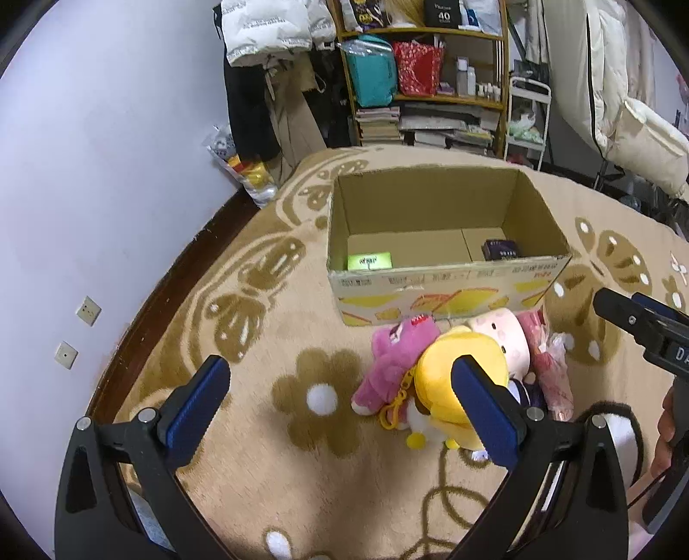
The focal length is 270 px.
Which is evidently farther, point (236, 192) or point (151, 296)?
point (236, 192)

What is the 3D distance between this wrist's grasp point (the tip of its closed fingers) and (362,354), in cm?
16.3

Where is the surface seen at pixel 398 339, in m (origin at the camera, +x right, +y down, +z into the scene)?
(0.057, 0.057, 0.254)

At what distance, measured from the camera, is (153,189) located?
2.755 feet

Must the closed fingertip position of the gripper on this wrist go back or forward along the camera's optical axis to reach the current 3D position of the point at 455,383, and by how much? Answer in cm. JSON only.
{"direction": "back", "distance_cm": 3.1}

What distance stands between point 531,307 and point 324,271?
0.280 m

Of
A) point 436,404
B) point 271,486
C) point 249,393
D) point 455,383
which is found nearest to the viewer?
point 455,383

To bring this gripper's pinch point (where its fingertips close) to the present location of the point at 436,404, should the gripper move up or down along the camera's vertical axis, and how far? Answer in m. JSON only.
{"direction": "down", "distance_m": 0.055}

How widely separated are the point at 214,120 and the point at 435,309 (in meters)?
1.268

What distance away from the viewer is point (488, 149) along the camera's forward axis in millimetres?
996

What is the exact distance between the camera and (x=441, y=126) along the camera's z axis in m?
0.980

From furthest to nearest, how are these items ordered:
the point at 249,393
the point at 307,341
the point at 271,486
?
the point at 307,341 → the point at 249,393 → the point at 271,486

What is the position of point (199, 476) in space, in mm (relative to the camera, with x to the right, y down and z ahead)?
(-157, 217, 204)

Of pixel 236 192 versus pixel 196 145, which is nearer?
pixel 196 145

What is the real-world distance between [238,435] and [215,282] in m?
0.255

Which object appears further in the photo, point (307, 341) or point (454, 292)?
point (307, 341)

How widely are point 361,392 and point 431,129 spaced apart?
3.868ft

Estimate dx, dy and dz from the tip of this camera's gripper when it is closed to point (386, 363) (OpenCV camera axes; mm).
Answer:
(42, 40, 102)

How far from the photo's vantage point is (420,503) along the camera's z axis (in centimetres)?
17.5

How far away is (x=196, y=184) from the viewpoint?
1035mm

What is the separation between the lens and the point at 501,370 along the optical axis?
169mm

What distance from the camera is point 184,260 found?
1070 millimetres

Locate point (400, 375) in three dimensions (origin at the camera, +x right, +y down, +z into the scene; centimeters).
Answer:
(5.2, 8.3, 22.0)

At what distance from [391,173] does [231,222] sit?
1.187 m

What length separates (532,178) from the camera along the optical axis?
44.0cm

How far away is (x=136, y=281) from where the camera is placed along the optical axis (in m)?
0.865

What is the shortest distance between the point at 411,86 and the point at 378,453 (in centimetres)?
120.6
